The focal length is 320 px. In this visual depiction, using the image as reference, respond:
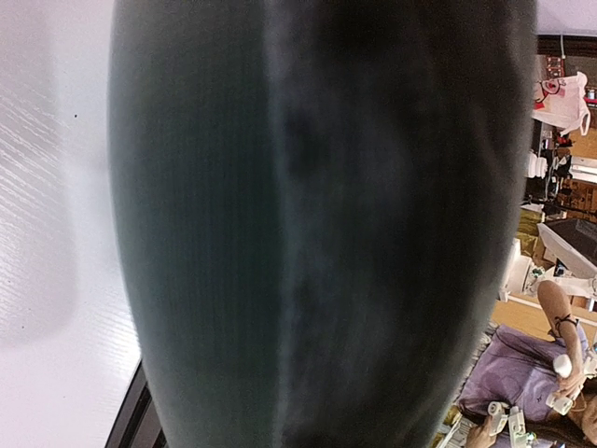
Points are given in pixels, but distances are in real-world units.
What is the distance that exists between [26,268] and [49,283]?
0.051ft

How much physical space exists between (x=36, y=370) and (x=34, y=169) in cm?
11.5

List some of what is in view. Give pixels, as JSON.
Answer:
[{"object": "person", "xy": [550, 364]}]

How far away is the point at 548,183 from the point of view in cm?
246.5

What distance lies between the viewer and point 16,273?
0.12 metres

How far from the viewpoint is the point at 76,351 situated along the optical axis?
0.15 metres

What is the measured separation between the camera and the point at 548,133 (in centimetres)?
249.1

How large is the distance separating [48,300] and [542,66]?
30.32 inches

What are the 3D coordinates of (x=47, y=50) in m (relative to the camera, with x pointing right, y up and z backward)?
(-0.121, 0.087, -0.110)

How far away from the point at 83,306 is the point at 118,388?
0.213ft

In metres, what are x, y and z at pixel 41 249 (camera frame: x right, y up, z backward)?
(-0.129, -0.013, -0.131)

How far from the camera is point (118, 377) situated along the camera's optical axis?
0.17 meters

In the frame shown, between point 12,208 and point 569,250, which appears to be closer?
point 12,208

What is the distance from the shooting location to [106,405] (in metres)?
0.17

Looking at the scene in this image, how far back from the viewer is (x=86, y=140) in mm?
137

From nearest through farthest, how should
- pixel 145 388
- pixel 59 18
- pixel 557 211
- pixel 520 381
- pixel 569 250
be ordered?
pixel 59 18 < pixel 145 388 < pixel 520 381 < pixel 569 250 < pixel 557 211

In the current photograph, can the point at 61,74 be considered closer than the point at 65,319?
Yes

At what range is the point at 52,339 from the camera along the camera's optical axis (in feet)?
0.46
